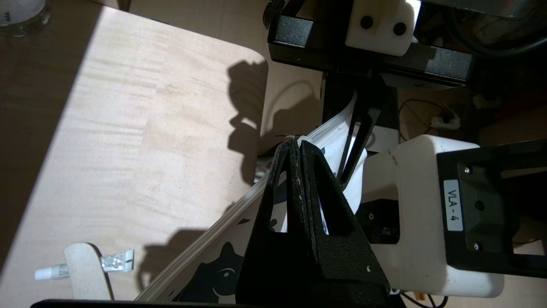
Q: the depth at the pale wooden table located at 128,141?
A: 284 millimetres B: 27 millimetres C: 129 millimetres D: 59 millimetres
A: A: 284 millimetres
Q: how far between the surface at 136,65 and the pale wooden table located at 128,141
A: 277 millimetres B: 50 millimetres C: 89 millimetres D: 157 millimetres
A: C: 89 millimetres
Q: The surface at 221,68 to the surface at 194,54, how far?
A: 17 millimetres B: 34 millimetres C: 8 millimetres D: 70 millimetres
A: B: 34 millimetres
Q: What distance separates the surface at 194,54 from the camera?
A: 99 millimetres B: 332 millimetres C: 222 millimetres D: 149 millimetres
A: B: 332 millimetres
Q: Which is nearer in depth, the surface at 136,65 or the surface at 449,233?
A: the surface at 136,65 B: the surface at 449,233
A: B: the surface at 449,233
